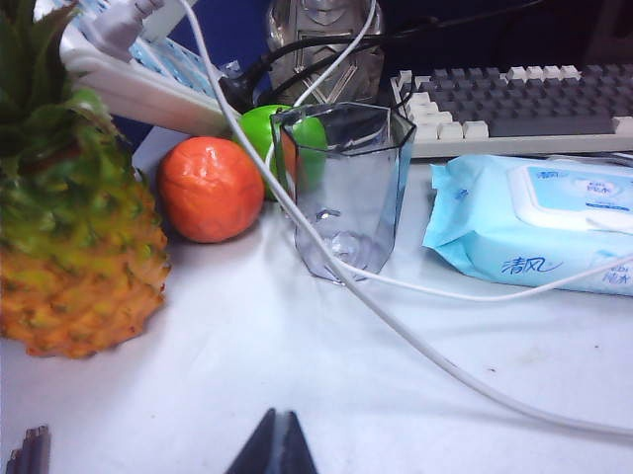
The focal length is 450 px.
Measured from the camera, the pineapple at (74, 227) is 210 millimeters away.
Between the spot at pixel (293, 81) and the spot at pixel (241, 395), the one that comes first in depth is the spot at pixel (241, 395).
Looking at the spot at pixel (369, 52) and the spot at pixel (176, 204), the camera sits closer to the spot at pixel (176, 204).
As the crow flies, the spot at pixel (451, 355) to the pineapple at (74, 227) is 209 millimeters.
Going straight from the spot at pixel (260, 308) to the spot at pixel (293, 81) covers 259 millimeters.
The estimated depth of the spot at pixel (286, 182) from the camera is 293 millimeters.
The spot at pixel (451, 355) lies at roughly 259 millimeters from the camera.
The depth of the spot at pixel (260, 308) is 291 millimeters.
